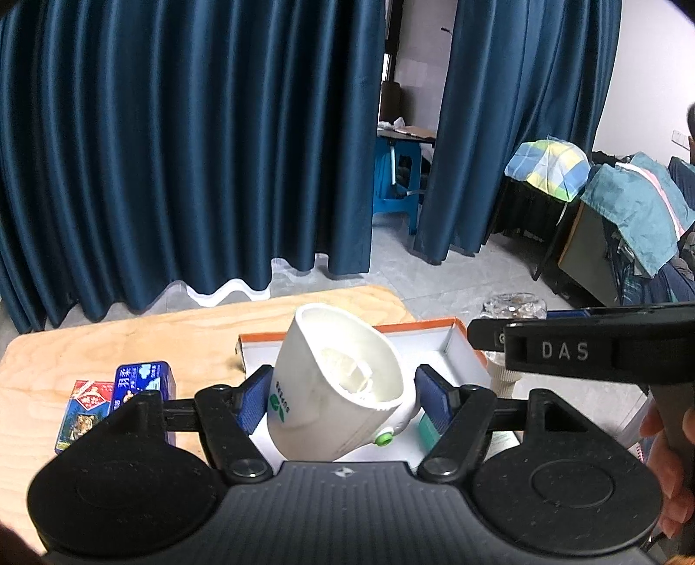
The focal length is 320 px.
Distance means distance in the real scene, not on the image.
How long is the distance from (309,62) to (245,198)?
427mm

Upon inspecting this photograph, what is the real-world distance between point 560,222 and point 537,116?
0.57 m

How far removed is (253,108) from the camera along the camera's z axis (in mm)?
693

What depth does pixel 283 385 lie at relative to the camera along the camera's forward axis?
11.1cm

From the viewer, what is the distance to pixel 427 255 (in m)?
1.27

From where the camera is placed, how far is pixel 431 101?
1.95 meters

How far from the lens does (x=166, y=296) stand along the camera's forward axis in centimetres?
93.9

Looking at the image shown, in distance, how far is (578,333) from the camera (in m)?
0.09

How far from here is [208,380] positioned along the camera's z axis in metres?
0.29

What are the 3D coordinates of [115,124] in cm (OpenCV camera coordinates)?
(-56.8, -42.6, 56.0)

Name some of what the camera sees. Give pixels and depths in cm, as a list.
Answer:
- desk (130, 339): 31.1 cm
- white plastic housing (334, 391): 9.3 cm

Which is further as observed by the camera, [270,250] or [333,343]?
[270,250]

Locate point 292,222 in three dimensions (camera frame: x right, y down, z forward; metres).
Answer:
(-0.172, -0.239, 1.011)

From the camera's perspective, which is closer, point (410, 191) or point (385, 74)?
point (410, 191)

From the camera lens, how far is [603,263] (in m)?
0.92

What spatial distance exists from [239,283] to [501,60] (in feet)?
4.03

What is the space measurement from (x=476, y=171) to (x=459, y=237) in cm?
30.6

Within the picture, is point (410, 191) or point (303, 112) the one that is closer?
point (303, 112)
